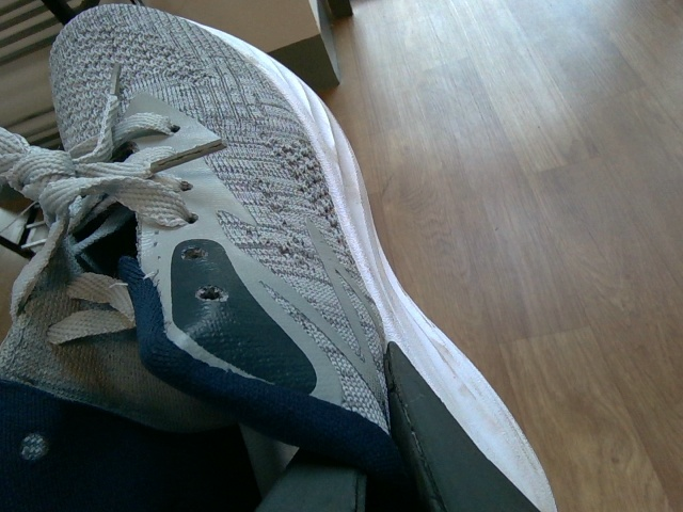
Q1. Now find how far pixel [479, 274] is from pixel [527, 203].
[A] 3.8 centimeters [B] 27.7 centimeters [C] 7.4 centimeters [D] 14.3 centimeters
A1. [D] 14.3 centimeters

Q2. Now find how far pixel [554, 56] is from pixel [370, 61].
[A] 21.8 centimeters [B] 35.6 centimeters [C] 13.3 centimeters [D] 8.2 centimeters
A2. [B] 35.6 centimeters

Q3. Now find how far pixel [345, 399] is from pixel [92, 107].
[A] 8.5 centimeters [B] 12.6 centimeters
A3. [B] 12.6 centimeters

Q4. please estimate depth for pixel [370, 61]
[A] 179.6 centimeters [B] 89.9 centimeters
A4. [B] 89.9 centimeters

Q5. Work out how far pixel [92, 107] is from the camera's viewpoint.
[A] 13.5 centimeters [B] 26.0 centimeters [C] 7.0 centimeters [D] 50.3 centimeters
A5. [A] 13.5 centimeters

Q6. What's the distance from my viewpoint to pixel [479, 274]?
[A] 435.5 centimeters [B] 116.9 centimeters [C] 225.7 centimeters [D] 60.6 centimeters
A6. [D] 60.6 centimeters

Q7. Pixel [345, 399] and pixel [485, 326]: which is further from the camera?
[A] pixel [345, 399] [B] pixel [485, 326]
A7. [B] pixel [485, 326]

